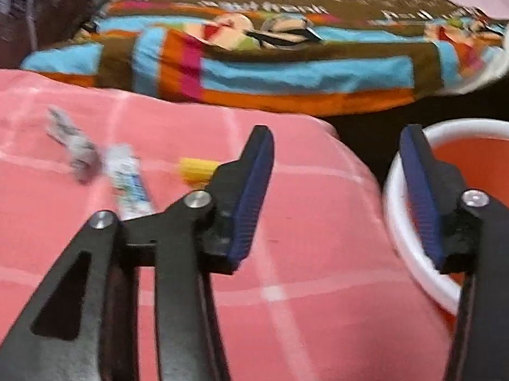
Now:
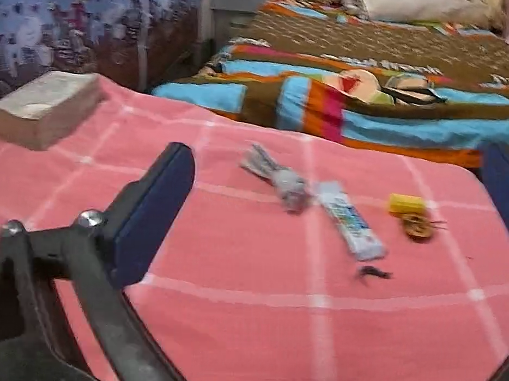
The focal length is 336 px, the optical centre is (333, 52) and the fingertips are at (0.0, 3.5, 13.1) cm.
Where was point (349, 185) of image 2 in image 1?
[145, 148]
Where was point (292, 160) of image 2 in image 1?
[96, 123]
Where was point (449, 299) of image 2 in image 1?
[234, 297]
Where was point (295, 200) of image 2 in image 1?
[81, 169]
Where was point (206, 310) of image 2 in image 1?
out of view
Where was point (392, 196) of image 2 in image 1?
[183, 161]
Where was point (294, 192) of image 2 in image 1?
[78, 160]
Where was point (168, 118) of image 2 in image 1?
[1, 89]
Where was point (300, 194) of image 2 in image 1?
[86, 161]
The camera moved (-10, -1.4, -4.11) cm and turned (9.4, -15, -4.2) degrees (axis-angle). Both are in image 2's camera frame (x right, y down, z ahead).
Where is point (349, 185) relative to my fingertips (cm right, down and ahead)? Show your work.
In image 1: (145, 148)
Lens distortion: too large to triangulate
Estimated depth ≈ 27.0 cm
Right of the camera ≈ 1.4 cm
Down from the camera ≈ 11.3 cm
From the fingertips = (right, down, depth) - fingertips = (1.4, 11.3, 27.0) - (0.0, 3.5, 13.1) = (1.4, 7.8, 13.9) cm
Is that point where the fingertips would close? no
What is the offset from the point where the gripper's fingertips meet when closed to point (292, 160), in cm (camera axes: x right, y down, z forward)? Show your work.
In image 1: (96, 123)
Lens distortion: too large to triangulate
Estimated depth ≈ 29.3 cm
Right of the camera ≈ -3.7 cm
Down from the camera ≈ 9.9 cm
From the fingertips = (right, down, depth) - fingertips = (-3.7, 9.9, 29.3) - (0.0, 3.5, 13.1) = (-3.7, 6.4, 16.2) cm
Is that point where the fingertips would close? no
